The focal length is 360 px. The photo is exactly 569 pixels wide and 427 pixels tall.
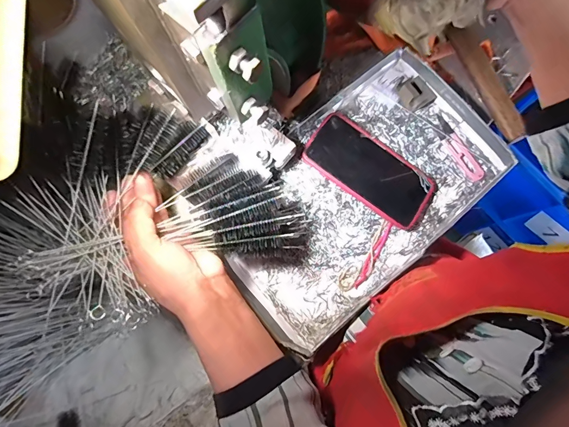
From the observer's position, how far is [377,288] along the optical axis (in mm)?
422

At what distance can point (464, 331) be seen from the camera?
287mm

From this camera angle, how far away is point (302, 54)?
43.9 centimetres

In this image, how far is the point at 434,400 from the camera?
0.781 ft

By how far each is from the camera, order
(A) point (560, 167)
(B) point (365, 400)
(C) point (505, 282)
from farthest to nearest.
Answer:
(A) point (560, 167)
(B) point (365, 400)
(C) point (505, 282)

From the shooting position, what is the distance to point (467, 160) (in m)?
0.448

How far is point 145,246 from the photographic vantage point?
30.4 centimetres

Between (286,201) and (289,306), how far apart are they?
123mm

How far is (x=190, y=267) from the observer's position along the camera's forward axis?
31.3 centimetres

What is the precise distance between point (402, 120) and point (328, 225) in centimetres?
17.4

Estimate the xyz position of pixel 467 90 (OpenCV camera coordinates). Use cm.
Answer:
(25.2, -17.0, 46.9)

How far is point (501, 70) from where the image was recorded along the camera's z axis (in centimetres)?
47.5

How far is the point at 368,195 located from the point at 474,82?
0.222 m

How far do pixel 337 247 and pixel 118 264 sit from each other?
23.6 cm

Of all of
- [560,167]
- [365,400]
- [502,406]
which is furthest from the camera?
[560,167]

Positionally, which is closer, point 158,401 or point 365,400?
point 365,400

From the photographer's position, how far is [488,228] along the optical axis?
959 mm

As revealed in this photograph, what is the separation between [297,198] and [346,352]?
7.23 inches

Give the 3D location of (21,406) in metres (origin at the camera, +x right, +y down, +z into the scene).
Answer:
(-0.287, 0.212, 0.425)

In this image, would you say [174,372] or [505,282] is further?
[174,372]

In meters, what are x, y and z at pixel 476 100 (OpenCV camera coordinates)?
(0.262, -0.154, 0.460)

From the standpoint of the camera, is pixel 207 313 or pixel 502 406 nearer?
pixel 502 406

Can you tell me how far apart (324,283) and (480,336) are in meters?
0.191
